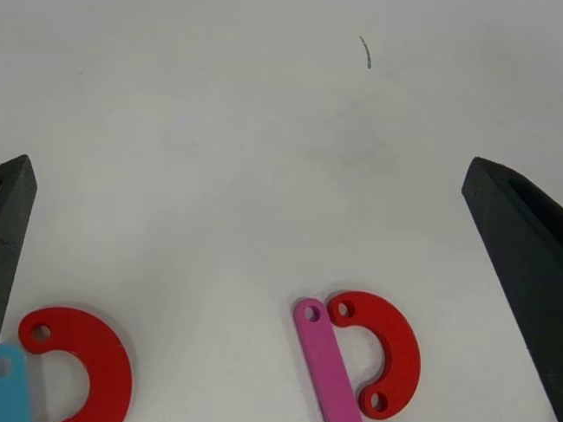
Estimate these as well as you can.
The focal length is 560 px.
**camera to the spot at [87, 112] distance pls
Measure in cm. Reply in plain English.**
Its depth is about 30.9 cm.

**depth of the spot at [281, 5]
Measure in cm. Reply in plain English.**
Roughly 38.8 cm from the viewpoint.

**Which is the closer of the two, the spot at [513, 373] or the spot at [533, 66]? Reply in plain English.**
Pretty sure it's the spot at [513, 373].

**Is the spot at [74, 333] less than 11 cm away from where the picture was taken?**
No

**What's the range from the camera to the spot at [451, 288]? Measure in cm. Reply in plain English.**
It's 35.3 cm away.

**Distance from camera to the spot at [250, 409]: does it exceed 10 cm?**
Yes

